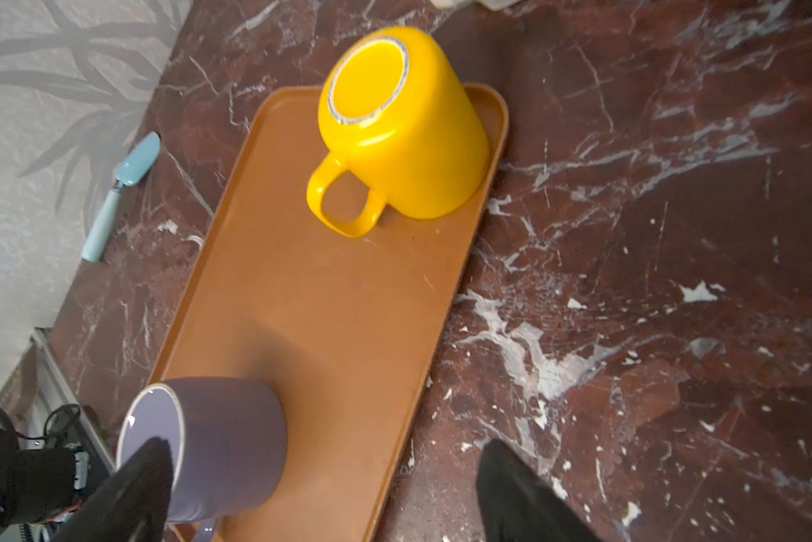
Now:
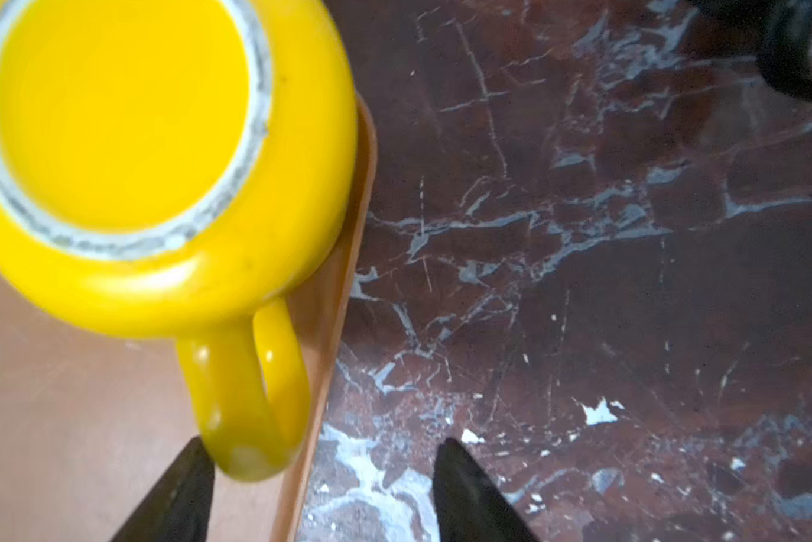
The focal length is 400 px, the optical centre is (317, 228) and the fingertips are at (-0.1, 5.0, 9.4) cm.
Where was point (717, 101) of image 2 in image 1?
out of view
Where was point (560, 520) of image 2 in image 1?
[655, 374]
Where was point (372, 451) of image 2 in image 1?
[499, 308]
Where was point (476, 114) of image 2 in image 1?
[589, 95]
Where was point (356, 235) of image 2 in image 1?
[489, 173]
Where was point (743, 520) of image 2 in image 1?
out of view
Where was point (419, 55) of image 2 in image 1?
[549, 70]
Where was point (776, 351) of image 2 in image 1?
out of view
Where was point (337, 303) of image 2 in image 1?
[479, 211]
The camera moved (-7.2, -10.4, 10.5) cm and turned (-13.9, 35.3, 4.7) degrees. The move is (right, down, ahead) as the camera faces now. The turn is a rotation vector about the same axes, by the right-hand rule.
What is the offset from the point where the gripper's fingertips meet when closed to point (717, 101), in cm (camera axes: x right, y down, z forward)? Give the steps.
Same point in image 1: out of view, so can't triangulate
Depth by eye ≈ 15.9 cm
Right of the camera ≈ 16.0 cm
Down from the camera ≈ -4.8 cm
Offset = (right, down, depth) - fingertips = (16.0, -4.8, 15.9) - (-0.1, 5.0, 9.4) = (16.1, -9.8, 6.5) cm
If I closed now, would that point be between the fingertips? no
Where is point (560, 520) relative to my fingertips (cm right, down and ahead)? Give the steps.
Same point in image 1: (655, 374)
Lens distortion: small
With the camera's turn undone = (655, 374) rotated by (13.9, -35.3, -4.7) degrees = (349, 236)
Shift in y = 236 - 520 = -284 px
Pixels from centre = 236 - 228 = 8 px
Depth = (focal length · move down - pixels from centre · move ahead) / shift = (400 · (-10.4) - 8 · 10.5) / (-284) = (-4160 - 84) / (-284) = -4244 / (-284) = 14.9 cm
Right of the camera ≈ 9.1 cm
Down from the camera ≈ 10.2 cm
Offset = (right, down, depth) - fingertips = (9.1, 10.2, 14.9) - (-0.1, 5.0, 9.4) = (9.2, 5.2, 5.5) cm
If I closed now, would that point be between the fingertips? no
